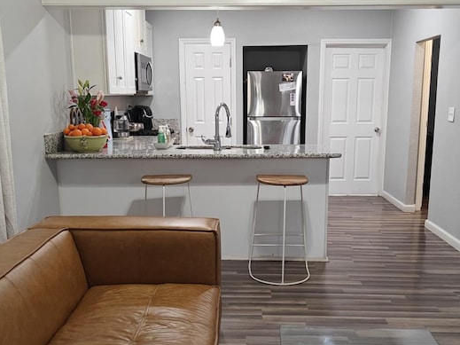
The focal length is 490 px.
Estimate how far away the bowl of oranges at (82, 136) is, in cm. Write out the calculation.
Edge pixels: (63, 138), (108, 138)
Actual size: about 36.5 cm
Size in pixels = 108 - 63 = 45 px
Distance from the camera = focal length * actual size / size in pixels = 490 * 36.5 / 45 = 397.4 cm
